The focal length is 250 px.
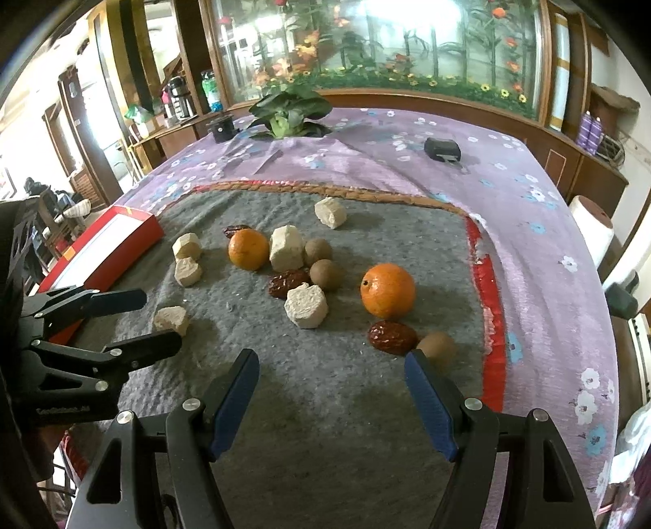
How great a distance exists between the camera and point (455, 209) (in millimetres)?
208

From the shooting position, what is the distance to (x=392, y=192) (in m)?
0.243

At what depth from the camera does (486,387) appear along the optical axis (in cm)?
11.9

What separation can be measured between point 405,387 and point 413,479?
0.177ft

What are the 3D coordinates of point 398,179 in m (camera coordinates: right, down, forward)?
(0.080, -0.126, 0.259)

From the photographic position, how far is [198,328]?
16.9 cm

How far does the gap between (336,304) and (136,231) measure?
0.240 metres

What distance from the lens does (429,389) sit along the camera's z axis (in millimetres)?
81

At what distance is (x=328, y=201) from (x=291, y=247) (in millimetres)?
61

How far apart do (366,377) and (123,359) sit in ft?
0.454

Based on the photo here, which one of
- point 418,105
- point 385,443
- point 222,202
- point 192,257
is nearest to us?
point 385,443

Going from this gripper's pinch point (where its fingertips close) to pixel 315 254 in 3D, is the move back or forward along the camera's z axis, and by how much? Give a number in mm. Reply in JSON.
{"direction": "forward", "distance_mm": 51}

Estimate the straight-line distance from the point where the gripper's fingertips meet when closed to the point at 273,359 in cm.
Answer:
4.2

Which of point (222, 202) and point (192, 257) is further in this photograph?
point (222, 202)

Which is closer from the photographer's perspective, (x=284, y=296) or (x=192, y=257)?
(x=284, y=296)

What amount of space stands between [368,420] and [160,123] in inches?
91.45

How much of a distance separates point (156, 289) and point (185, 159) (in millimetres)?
455

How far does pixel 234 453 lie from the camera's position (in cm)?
11.4

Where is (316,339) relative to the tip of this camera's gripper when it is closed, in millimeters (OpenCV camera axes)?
(-8, -5, 27)

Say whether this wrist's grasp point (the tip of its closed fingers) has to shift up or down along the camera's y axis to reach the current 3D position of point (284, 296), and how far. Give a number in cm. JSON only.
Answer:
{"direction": "up", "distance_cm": 3.1}

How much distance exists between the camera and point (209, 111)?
1.227 metres

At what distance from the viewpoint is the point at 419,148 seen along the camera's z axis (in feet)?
1.126

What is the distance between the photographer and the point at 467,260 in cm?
17.9

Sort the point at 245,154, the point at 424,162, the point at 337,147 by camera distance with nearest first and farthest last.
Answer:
the point at 424,162, the point at 337,147, the point at 245,154

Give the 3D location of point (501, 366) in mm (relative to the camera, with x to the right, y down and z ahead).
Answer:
(109, 49, 125)

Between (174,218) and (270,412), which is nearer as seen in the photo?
(270,412)

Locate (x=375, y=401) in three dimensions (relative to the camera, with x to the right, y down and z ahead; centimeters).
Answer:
(2.6, 6.2, 12.8)
